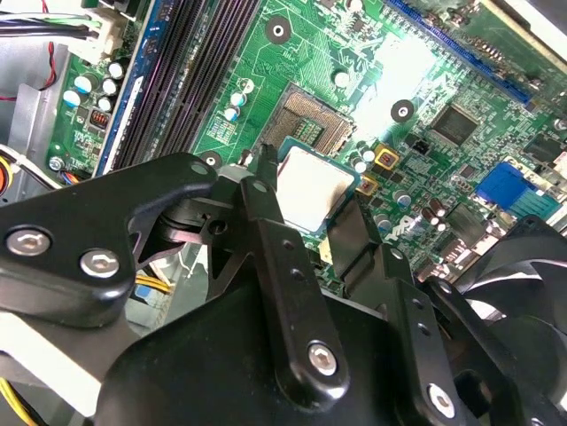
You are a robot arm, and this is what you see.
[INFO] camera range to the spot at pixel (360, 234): 5.3 inches
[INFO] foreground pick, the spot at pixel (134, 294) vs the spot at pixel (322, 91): the spot at pixel (322, 91)
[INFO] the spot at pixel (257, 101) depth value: 7.0 inches
